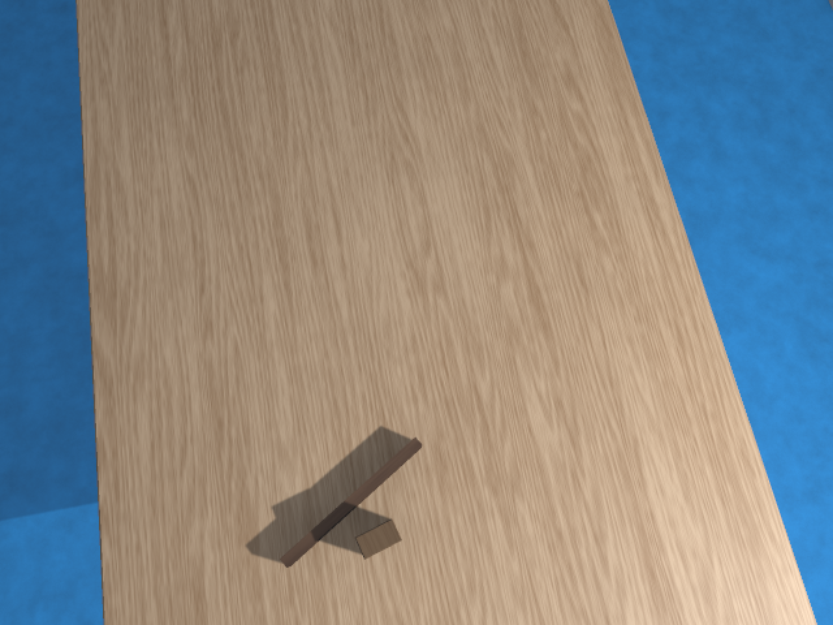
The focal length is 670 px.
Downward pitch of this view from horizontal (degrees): 72
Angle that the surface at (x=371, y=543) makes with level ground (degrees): 0
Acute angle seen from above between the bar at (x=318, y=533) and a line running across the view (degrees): 42
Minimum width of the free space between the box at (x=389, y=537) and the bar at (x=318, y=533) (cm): 1.7
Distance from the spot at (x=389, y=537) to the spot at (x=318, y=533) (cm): 6.0
